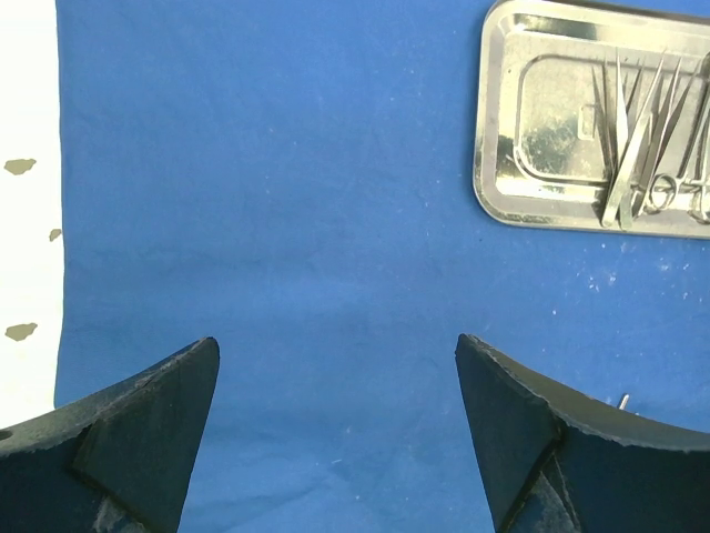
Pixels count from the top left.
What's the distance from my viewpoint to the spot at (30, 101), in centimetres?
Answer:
Roughly 27.2 centimetres from the viewpoint.
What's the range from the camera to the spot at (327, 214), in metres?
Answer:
Looks like 0.299 metres.
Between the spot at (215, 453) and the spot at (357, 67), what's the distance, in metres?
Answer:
approx 0.284 metres
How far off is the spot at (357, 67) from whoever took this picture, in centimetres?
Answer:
Maybe 29.6 centimetres.
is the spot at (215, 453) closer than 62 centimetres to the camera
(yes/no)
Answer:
yes
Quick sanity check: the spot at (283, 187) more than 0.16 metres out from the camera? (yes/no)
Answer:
yes
